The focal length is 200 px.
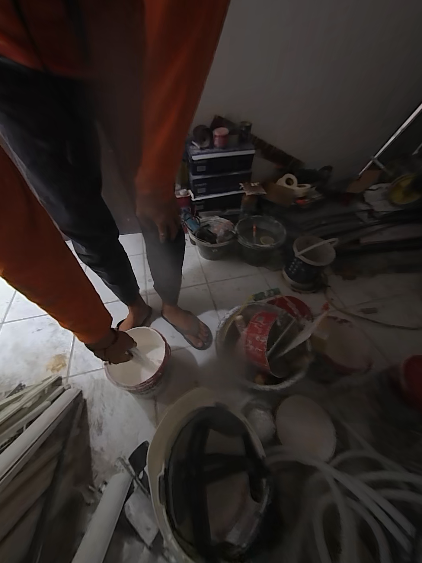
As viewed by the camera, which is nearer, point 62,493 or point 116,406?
point 62,493

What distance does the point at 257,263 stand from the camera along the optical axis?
112.1 centimetres

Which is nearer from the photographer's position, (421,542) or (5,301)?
(421,542)

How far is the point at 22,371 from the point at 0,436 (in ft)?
1.02

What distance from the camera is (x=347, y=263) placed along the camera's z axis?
3.730 feet

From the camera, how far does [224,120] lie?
3.367 feet

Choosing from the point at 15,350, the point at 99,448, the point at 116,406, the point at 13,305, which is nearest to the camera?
the point at 99,448

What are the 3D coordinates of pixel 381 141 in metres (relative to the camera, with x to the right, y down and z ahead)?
(1.174, -0.965, 1.384)

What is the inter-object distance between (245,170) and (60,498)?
140.7 cm

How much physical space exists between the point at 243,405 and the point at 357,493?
31.6 centimetres

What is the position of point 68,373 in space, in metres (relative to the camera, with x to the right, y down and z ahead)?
(-0.524, 0.339, 0.740)

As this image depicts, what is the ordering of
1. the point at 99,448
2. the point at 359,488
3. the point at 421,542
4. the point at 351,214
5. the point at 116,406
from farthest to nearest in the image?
the point at 351,214 → the point at 116,406 → the point at 99,448 → the point at 359,488 → the point at 421,542

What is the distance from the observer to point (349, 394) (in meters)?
0.71

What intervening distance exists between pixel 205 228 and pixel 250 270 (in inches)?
13.29

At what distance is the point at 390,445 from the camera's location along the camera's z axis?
0.60 m

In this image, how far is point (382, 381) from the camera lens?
691 mm

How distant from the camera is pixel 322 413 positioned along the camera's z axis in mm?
647

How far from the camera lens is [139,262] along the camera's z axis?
1.18 meters

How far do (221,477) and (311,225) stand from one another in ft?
3.85

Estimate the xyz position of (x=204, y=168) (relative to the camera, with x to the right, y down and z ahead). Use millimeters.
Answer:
(-33, -594, 1060)

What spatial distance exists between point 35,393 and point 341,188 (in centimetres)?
168.5

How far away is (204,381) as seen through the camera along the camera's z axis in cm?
72.6

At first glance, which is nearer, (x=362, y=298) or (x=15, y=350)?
(x=15, y=350)
